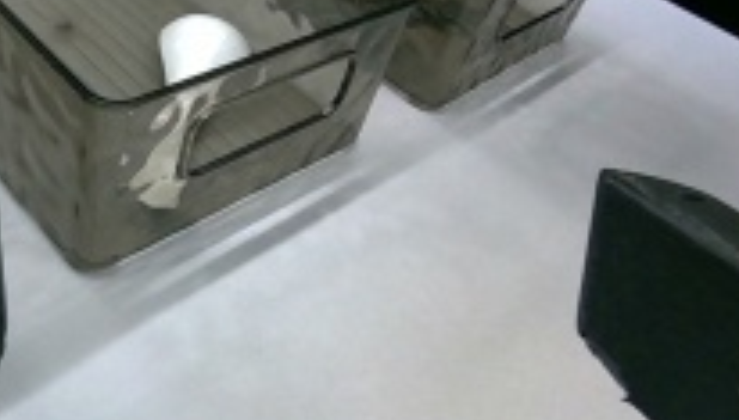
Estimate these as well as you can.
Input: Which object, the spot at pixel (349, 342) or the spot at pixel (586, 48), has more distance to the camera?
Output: the spot at pixel (586, 48)
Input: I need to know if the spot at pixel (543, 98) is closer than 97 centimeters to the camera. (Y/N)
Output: Y
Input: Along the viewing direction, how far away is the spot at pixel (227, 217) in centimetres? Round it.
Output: approximately 30 centimeters
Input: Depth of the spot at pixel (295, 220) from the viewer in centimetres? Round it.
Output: approximately 31 centimeters
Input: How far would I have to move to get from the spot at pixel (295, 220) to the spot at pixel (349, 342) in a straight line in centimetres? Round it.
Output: approximately 6 centimeters
